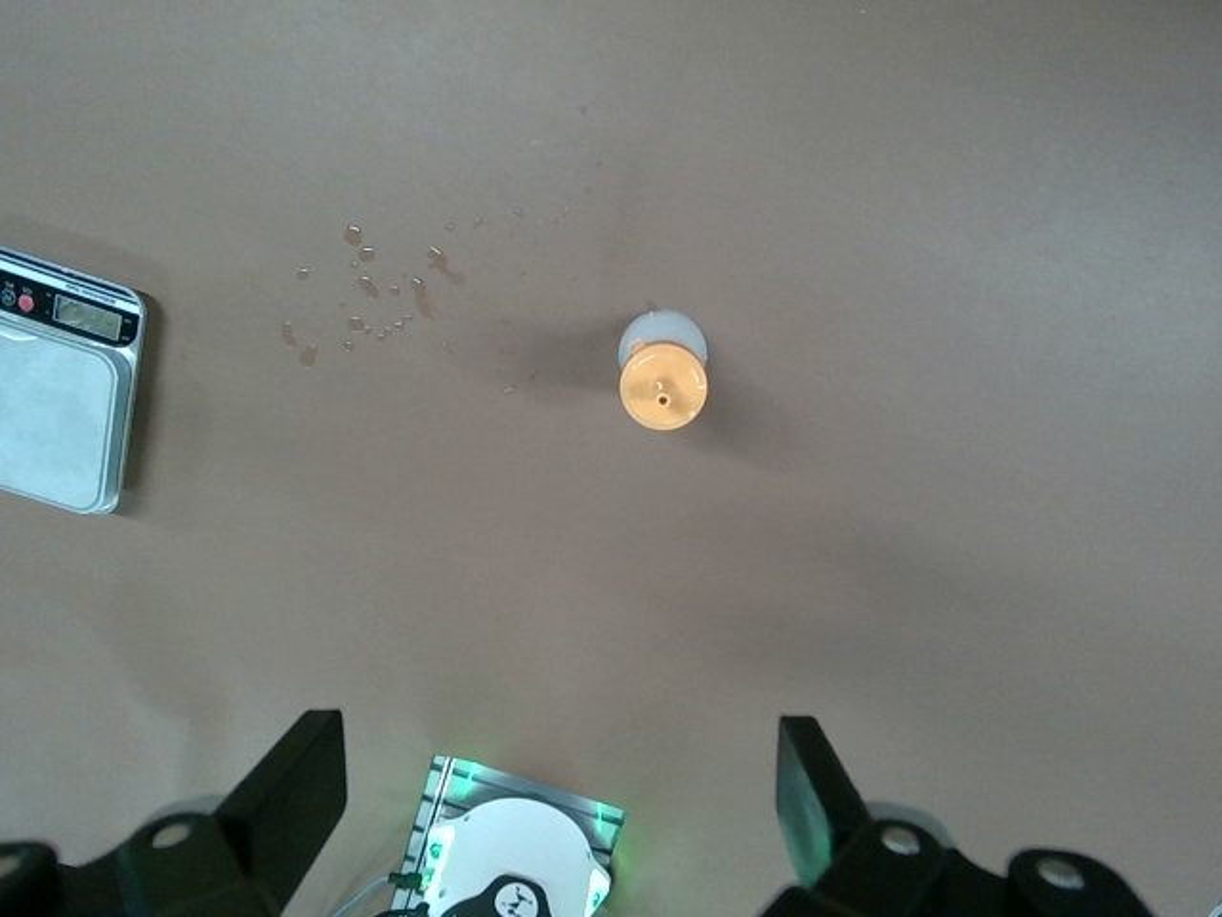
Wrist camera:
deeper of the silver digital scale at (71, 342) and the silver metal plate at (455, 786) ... the silver metal plate
